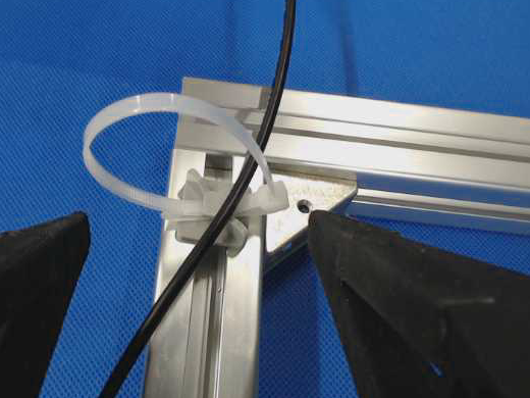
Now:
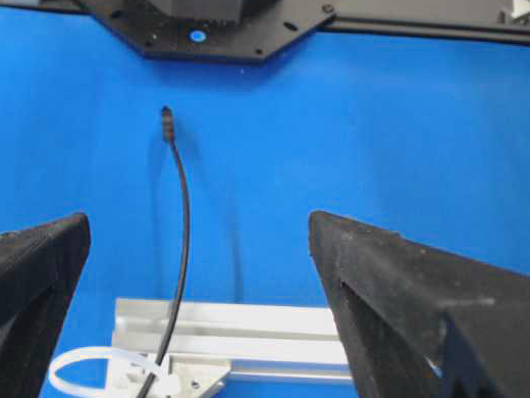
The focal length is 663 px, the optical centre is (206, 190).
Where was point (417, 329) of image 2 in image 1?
on the gripper
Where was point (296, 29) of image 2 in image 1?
out of view
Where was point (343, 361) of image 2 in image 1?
[526, 188]
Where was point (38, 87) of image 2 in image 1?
out of view
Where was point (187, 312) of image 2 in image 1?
[289, 105]
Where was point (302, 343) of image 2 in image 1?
[463, 158]
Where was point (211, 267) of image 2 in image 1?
[308, 66]
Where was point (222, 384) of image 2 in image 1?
[334, 215]
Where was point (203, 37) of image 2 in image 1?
out of view
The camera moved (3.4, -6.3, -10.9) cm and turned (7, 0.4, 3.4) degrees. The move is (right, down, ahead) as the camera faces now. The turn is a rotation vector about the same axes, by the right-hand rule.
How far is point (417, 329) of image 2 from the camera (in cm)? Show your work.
In image 1: it moves with the camera, so can't triangulate
Depth by eye: about 9.6 cm
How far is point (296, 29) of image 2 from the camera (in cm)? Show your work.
In image 1: out of view, so can't triangulate
Depth by eye: about 50.0 cm
